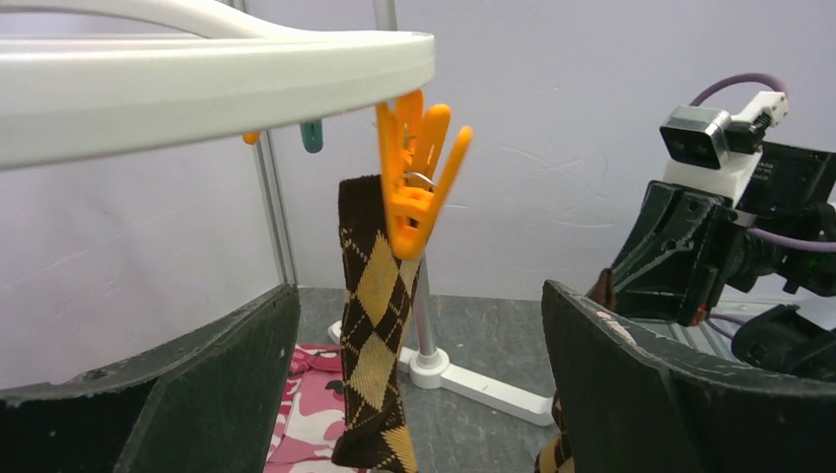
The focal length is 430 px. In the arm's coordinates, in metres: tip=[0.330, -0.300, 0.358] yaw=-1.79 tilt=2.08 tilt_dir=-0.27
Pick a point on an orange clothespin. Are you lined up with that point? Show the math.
Orange clothespin: pixel (401, 169)
Where the gripper would land if lowered straight down: (419, 291)
Error right in the picture ≈ -0.003 m
Error up in the picture ≈ 0.033 m
Picture right, in the arm's axes = (cos(yaw), sin(yaw)) = (cos(-1.79), sin(-1.79)) = (-0.217, -0.976)
Picture up, in the arm's axes = (-sin(yaw), cos(yaw)) = (0.976, -0.217)
Move = error right × picture right + error up × picture up = -0.003 × (-0.217, -0.976) + 0.033 × (0.976, -0.217) = (0.033, -0.004) m
New position = tip + move = (0.330, -0.300) + (0.033, -0.004) = (0.363, -0.304) m
Length of the move = √(0.033² + (-0.004)²) = 0.033 m
Lined up (within 0.02 m)? 0.033 ≥ 0.02, so no
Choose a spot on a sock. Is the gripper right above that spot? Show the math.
Sock: pixel (373, 445)
Where the gripper would land if lowered straight down: (419, 291)
Error right in the picture ≈ -0.040 m
Error up in the picture ≈ 0.057 m, ignoring height (the point only appears below the landing spot because of the viewpoint)
Picture right, in the arm's axes = (cos(yaw), sin(yaw)) = (cos(-1.79), sin(-1.79)) = (-0.217, -0.976)
Picture up, in the arm's axes = (-sin(yaw), cos(yaw)) = (0.976, -0.217)
Move = error right × picture right + error up × picture up = -0.040 × (-0.217, -0.976) + 0.057 × (0.976, -0.217) = (0.064, 0.027) m
New position = tip + move = (0.330, -0.300) + (0.064, 0.027) = (0.394, -0.273) m
Length of the move = √(0.064² + 0.027²) = 0.069 m
Lined up (within 0.02 m)? 0.069 ≥ 0.02, so no
